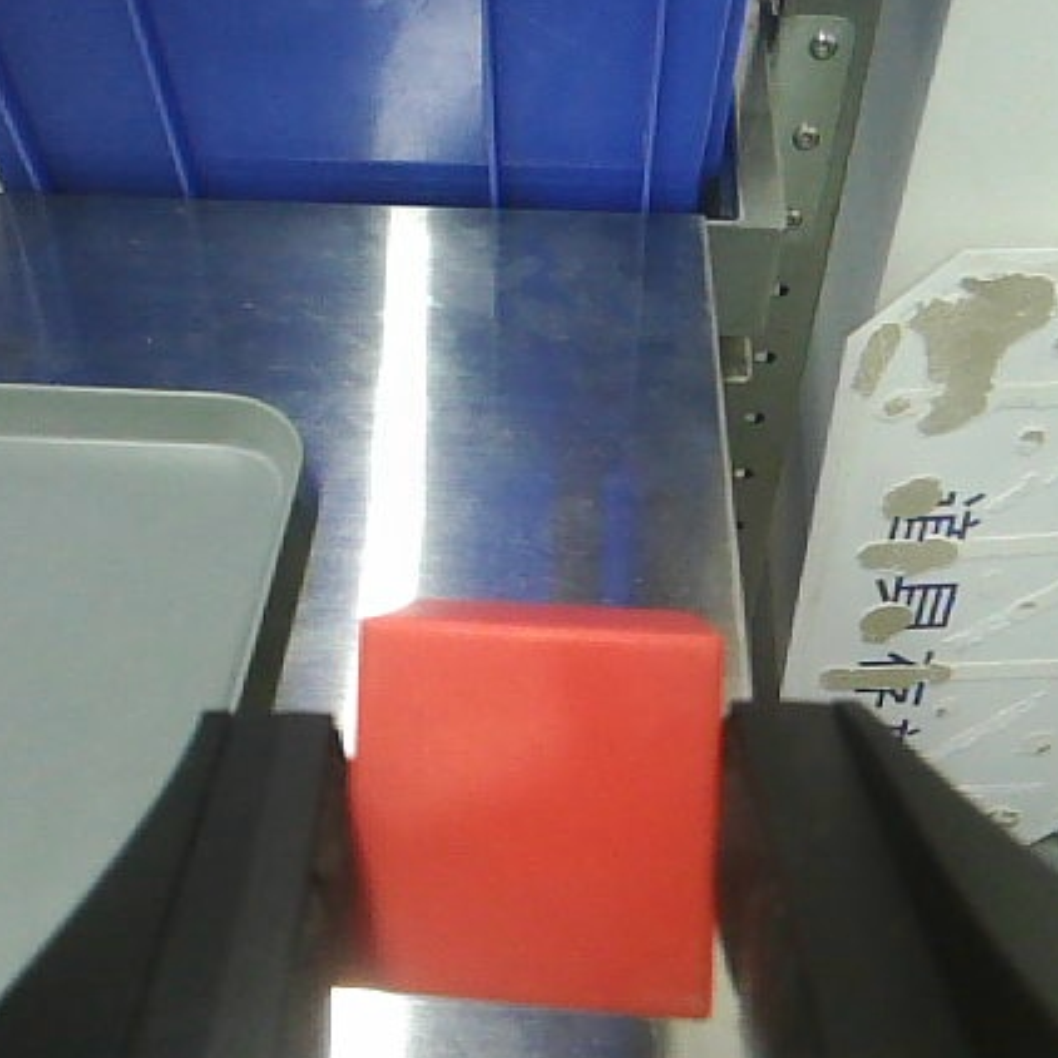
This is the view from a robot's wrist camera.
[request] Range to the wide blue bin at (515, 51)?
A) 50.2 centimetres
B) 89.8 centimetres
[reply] A) 50.2 centimetres
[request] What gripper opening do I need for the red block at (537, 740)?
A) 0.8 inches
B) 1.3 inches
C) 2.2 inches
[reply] B) 1.3 inches
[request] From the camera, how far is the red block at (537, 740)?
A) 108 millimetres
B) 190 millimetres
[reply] A) 108 millimetres
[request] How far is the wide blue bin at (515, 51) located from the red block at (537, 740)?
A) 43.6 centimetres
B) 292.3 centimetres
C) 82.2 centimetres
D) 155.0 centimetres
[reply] A) 43.6 centimetres
